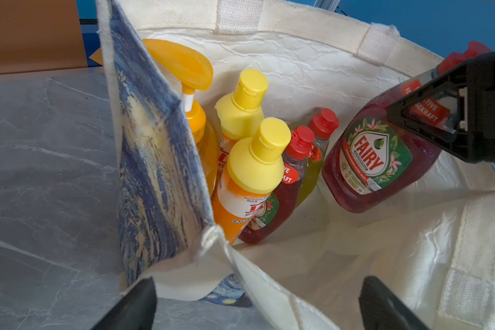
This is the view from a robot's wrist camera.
Sideways move to line up with the big orange pump bottle at (180, 65), please.
left 2.1 in
From the tips of the fingers, how far forward along the approach axis is the big orange pump bottle at (180, 65)?
4.4 in
